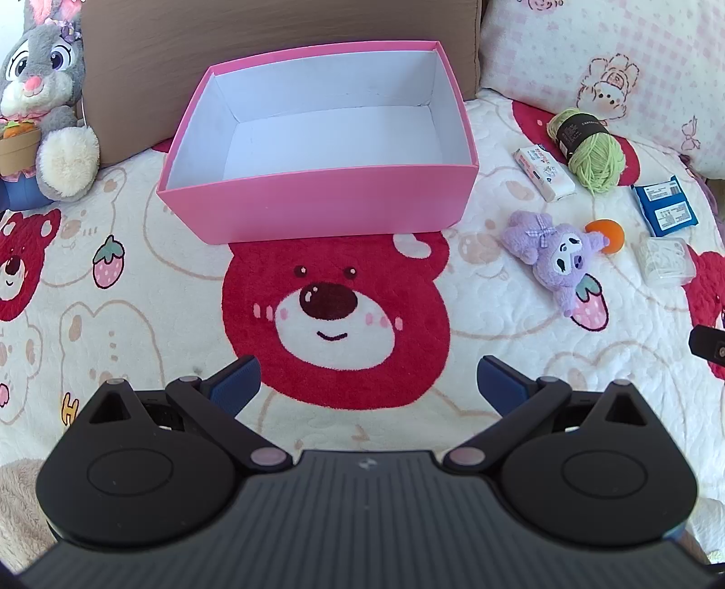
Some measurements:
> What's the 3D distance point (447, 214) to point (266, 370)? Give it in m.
0.226 m
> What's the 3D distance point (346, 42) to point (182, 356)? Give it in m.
0.388 m
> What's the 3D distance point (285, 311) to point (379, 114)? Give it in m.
0.284 m
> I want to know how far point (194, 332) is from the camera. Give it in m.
0.314 m
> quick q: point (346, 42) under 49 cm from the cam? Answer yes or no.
yes
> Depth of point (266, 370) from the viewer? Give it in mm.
297 mm
